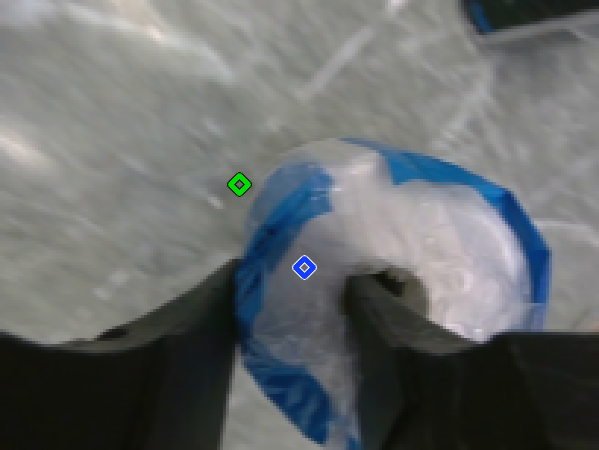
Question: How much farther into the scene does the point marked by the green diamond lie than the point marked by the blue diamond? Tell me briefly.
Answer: About 3.9 inches.

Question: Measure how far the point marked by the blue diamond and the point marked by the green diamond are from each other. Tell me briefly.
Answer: Roughly 4.4 inches.

